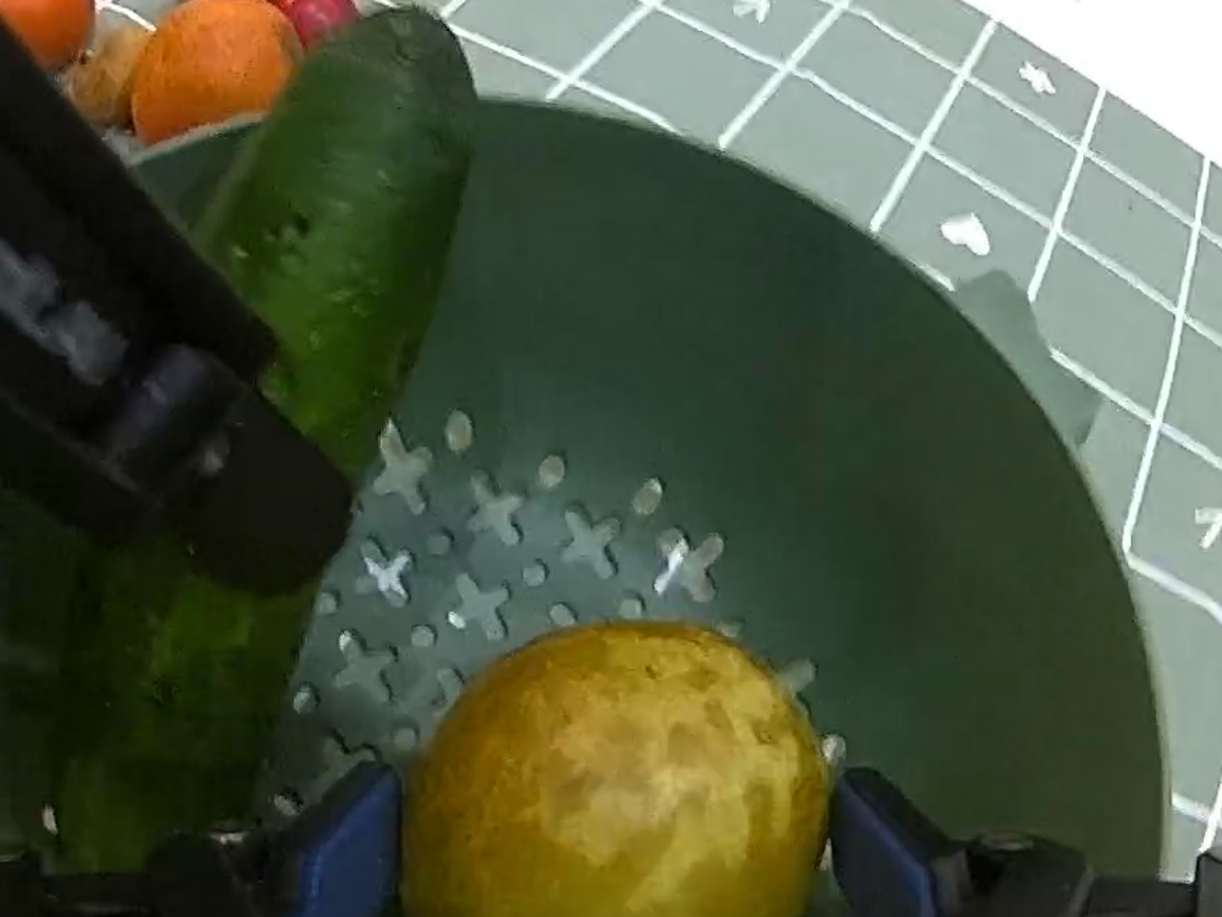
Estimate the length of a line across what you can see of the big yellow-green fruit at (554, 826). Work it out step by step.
Actual size ≈ 5.4 cm
Opposite edges: (405, 821), (822, 836)
Size in the image = √((822 - 405)² + (836 - 821)²) = 417 px
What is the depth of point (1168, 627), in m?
0.236
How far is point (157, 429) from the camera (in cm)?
6.2
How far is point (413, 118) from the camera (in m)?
0.131
